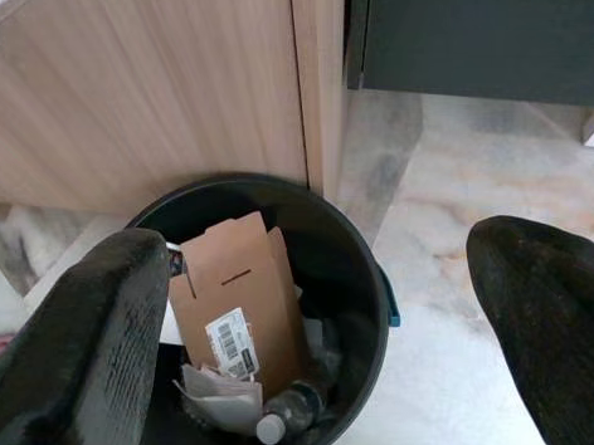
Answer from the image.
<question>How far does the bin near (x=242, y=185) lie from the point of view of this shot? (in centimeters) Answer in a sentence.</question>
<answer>From where the picture was taken, the bin near (x=242, y=185) is about 56.7 cm away.</answer>
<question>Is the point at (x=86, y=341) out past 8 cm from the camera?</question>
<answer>Nope.</answer>
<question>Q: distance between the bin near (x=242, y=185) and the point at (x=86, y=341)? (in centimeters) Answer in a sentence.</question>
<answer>As the crow flies, the bin near (x=242, y=185) to the point at (x=86, y=341) is 51.1 cm.</answer>
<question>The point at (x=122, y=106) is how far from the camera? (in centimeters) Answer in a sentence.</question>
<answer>The range from the camera to the point at (x=122, y=106) is 48.3 cm.</answer>
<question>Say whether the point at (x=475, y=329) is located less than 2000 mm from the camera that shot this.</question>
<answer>Yep.</answer>
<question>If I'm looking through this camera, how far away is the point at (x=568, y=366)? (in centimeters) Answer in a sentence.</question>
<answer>In camera coordinates, the point at (x=568, y=366) has a depth of 7.3 cm.</answer>
